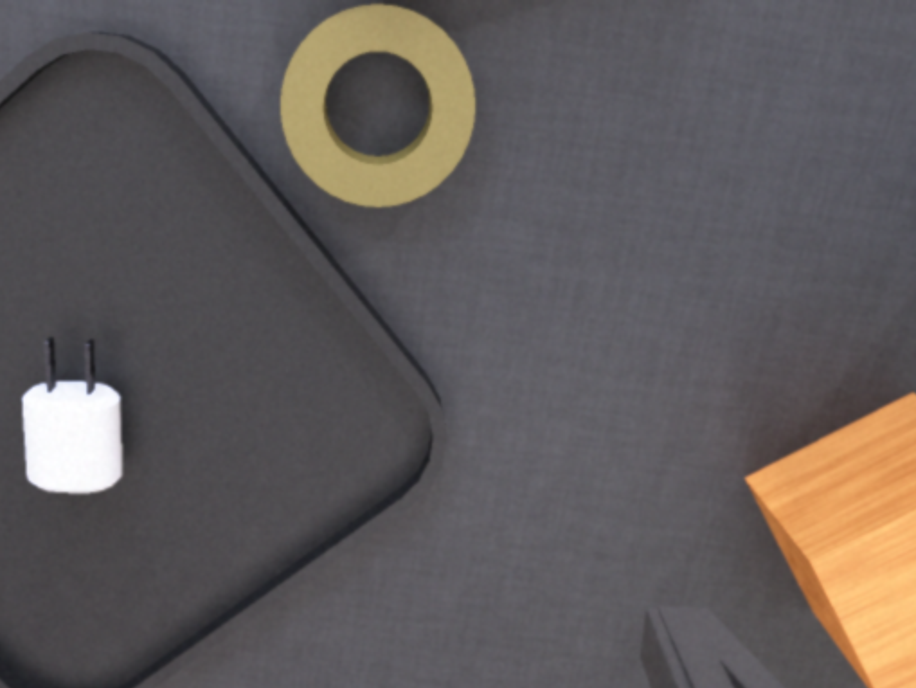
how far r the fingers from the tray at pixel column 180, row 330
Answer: 0.283 m
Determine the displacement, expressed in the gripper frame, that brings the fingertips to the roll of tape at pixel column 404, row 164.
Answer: 0.011 m to the right; 0.001 m up; 0.257 m forward
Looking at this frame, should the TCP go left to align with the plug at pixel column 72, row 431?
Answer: Yes
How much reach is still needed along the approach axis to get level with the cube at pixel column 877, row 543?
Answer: 0.217 m
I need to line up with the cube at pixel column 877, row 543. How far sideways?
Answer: 0.152 m to the right
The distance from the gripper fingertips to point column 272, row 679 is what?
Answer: 0.336 m
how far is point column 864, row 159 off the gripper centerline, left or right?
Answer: 0.156 m to the right
